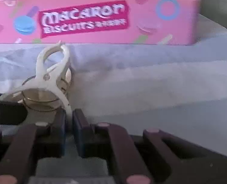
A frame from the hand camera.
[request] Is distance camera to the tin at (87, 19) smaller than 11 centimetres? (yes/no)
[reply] no
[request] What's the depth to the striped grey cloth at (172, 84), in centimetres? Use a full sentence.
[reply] The striped grey cloth at (172, 84) sits 20.2 centimetres from the camera.
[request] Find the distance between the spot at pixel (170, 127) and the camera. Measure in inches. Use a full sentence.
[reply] Seen from the camera, the spot at pixel (170, 127) lies at a depth of 6.4 inches.
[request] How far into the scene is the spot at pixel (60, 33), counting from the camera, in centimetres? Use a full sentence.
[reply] The estimated depth of the spot at pixel (60, 33) from the camera is 25.3 centimetres.
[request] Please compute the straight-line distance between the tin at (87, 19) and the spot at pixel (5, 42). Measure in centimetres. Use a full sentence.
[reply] The direct distance between the tin at (87, 19) and the spot at pixel (5, 42) works out to 11.1 centimetres.
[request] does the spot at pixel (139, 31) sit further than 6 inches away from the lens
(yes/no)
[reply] yes
